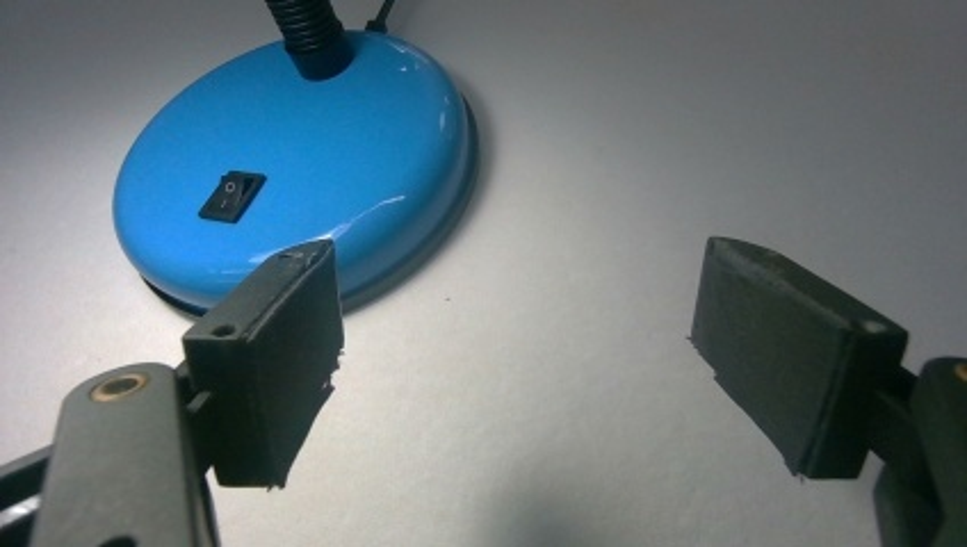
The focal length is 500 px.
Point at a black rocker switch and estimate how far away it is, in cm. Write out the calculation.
Position in the image: (233, 197)
Edges: (216, 219), (248, 172)
Size in pixels = √((248 - 216)² + (219 - 172)²) = 57 px
Physical size ≈ 2.0 cm
Distance from the camera = focal length × physical size / size in pixels = 500 × 2.0 / 57 = 17.5 cm
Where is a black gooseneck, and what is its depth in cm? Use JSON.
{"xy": [306, 35], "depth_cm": 18.5}
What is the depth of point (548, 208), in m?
0.179
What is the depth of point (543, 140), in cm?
19.7
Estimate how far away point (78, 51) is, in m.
0.293
